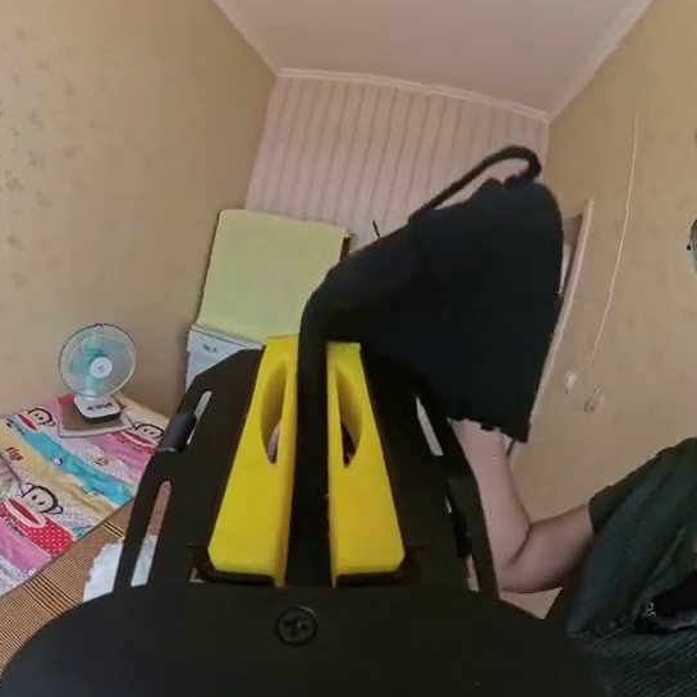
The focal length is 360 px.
[request] Quick sanity check: point (33, 435) more than 3 metres out from the camera?
[reply] no
[request] Given point (197, 92) and point (67, 279), return the one farther from the camera. Answer in a sentence.
[reply] Between point (197, 92) and point (67, 279), the greater distance from the camera belongs to point (197, 92).
[request] For this image, determine the depth of point (229, 298). (in meters) A rough figure will do. Answer in a sentence.
[reply] Point (229, 298) sits 2.9 metres from the camera.
